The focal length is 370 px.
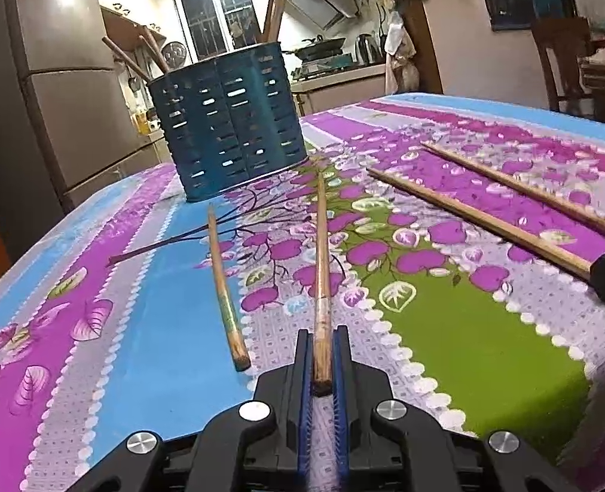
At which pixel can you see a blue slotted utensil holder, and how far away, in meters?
(232, 127), 0.363 meters

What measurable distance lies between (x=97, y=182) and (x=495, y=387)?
1.149 meters

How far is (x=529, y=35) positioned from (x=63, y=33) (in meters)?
2.055

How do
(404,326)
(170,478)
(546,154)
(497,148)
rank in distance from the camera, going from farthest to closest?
1. (497,148)
2. (546,154)
3. (404,326)
4. (170,478)

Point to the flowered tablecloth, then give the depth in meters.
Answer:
(471, 355), 0.114 meters

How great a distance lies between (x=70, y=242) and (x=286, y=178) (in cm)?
29.9

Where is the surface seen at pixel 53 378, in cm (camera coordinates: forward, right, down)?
(16.4, -14.2, 7.5)

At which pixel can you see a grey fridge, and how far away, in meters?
(41, 61), 0.742 meters

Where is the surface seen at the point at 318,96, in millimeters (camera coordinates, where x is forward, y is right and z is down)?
(1700, 75, -733)

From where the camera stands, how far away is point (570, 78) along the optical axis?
1428 mm

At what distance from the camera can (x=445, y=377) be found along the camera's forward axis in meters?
0.110

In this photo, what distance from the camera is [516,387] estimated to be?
0.312 feet

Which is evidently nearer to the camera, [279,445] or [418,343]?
[279,445]

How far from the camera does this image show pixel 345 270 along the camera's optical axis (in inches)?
7.37

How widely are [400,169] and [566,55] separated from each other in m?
1.938

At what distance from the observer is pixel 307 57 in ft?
7.354

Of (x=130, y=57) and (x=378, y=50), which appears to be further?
(x=130, y=57)

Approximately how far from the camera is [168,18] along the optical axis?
2986 mm

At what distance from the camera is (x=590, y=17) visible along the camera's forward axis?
133.6 cm

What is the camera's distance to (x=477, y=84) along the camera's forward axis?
58.01 inches
